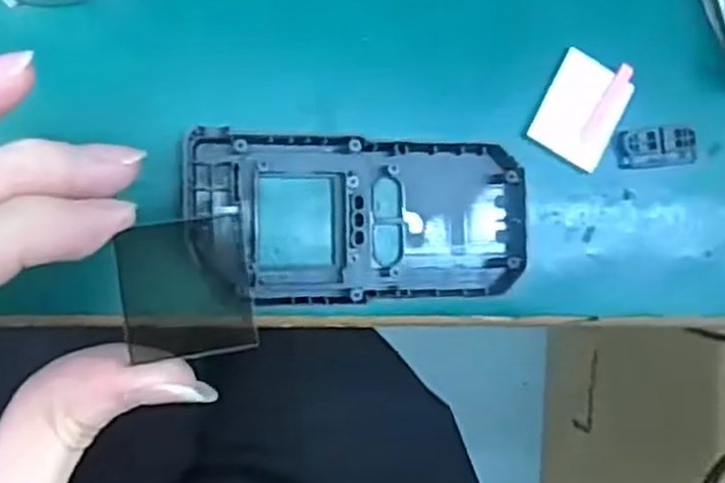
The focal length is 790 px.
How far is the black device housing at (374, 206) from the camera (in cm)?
27.2
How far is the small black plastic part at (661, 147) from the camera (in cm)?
29.4
